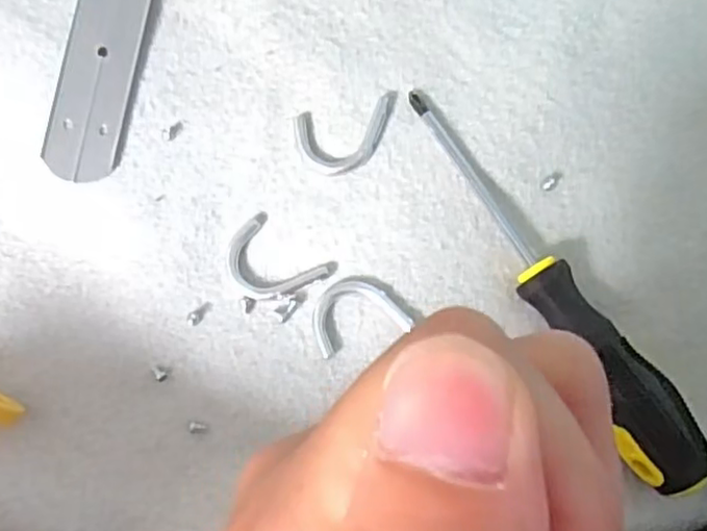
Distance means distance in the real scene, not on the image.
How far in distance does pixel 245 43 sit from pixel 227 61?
0.012 m

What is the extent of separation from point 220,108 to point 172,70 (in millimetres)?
30

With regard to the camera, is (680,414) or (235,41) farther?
(235,41)

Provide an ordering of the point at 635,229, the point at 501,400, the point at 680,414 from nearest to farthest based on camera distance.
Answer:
the point at 501,400 < the point at 680,414 < the point at 635,229

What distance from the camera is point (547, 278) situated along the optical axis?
0.289 metres

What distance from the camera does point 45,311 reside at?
0.988ft

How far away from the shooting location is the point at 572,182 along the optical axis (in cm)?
31.2

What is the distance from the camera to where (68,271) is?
30.6 centimetres

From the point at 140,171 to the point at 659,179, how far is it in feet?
0.778

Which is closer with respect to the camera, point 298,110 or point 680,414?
point 680,414

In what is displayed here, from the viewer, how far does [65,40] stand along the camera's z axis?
0.324m

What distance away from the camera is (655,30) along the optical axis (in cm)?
32.2

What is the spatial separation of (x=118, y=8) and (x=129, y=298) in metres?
0.141

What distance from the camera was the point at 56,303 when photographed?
0.302 m

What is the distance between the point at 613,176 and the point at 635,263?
1.63 inches

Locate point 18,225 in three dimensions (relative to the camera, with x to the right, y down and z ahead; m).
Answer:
(-0.155, -0.019, 0.310)

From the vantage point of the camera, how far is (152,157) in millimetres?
315

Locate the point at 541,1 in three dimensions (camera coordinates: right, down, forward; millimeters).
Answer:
(90, -126, 326)

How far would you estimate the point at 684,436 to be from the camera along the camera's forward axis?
26.8cm

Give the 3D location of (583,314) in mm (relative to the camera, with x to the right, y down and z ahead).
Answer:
(96, 21, 284)

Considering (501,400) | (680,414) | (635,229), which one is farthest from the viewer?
(635,229)

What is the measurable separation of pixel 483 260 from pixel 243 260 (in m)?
0.109
